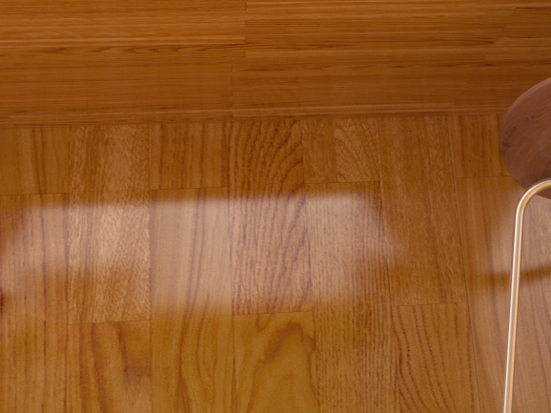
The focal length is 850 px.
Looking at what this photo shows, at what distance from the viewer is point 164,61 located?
1.10 metres

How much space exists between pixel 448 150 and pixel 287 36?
0.40 metres

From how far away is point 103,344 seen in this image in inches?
48.0

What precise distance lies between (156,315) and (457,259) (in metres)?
0.46

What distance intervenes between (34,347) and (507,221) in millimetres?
724

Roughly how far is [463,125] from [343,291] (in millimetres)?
334

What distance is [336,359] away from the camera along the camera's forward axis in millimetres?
1227

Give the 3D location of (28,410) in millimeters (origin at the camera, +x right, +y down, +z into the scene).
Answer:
(-340, 281, 1192)

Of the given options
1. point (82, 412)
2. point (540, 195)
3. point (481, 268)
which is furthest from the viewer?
point (481, 268)

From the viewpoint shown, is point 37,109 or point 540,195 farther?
point 37,109

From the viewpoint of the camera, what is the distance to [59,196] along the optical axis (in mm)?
1274

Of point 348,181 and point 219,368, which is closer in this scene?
point 219,368

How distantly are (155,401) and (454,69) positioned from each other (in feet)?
2.05

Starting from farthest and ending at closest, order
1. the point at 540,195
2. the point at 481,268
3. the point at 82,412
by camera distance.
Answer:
the point at 481,268
the point at 82,412
the point at 540,195

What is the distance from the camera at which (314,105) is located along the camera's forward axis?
1.27 meters

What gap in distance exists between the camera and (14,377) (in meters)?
1.20

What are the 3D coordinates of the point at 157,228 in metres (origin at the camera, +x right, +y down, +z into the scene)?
(-0.17, 0.03, 1.27)

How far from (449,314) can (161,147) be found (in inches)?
19.8

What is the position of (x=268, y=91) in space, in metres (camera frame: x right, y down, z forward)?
(-0.01, -0.16, 1.21)

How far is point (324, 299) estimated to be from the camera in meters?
1.25

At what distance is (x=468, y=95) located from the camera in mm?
1260

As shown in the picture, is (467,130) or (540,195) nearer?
(540,195)

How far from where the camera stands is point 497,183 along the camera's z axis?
1310 millimetres
